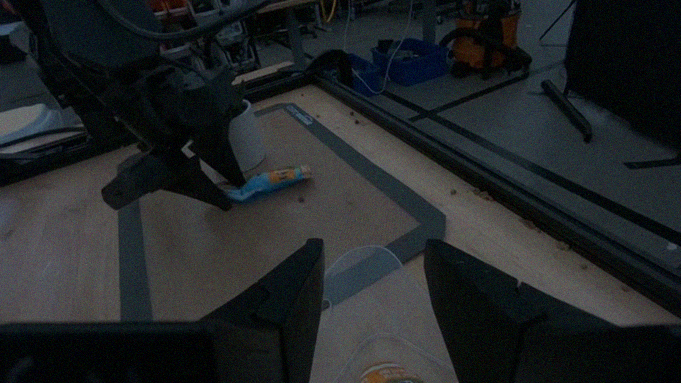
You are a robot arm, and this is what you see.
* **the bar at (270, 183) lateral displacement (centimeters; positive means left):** 9
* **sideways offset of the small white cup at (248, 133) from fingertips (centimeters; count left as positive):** 13
